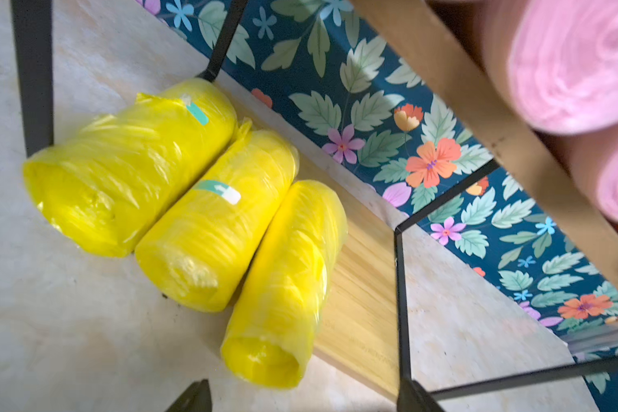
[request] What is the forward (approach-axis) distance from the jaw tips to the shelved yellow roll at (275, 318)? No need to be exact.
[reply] 4 cm.
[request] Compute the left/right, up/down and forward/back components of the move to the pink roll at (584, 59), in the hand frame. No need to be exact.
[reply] Right 6 cm, up 9 cm, forward 0 cm.
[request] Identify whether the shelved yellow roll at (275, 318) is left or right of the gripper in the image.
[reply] Left.
